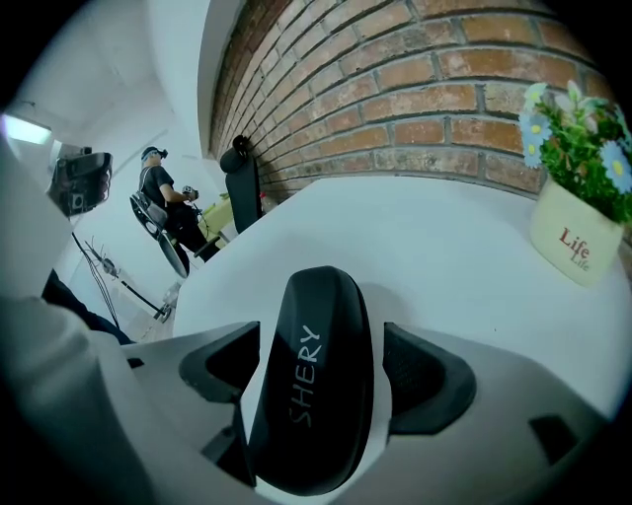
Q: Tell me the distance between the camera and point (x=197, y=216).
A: about 1.159 m
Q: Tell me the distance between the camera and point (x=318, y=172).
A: about 0.516 m
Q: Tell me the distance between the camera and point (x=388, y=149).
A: about 0.284 m
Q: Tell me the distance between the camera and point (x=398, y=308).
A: about 0.131 m
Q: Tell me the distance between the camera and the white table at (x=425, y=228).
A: about 0.182 m
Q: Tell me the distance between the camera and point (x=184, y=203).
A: about 1.044 m
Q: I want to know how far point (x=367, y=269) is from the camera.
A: about 0.177 m
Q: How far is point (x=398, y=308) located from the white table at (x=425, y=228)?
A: about 0.126 m
